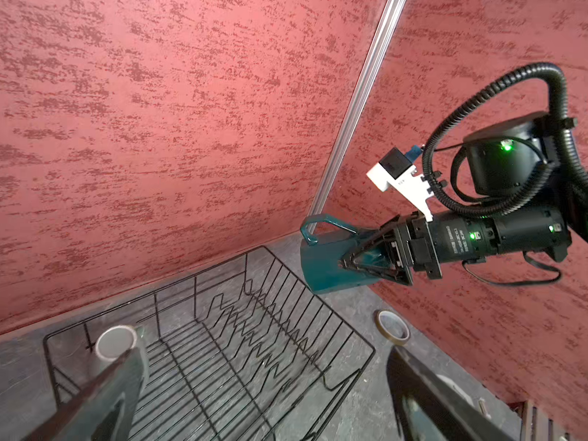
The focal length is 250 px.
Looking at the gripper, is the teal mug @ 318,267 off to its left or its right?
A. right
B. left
A
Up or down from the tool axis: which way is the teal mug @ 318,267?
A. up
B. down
B
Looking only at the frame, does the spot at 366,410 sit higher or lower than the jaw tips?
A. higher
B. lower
B
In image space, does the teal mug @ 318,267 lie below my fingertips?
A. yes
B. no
B
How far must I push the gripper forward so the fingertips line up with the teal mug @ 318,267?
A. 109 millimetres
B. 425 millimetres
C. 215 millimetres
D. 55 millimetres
C
